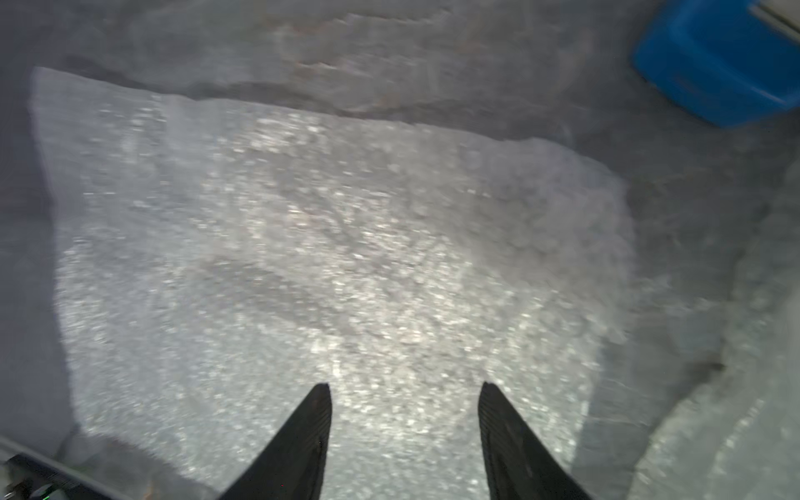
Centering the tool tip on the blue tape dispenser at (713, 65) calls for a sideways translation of 107 millimeters to the right.
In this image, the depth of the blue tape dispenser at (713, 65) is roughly 97 millimeters.
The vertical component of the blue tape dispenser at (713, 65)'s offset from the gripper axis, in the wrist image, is 96 millimeters up.
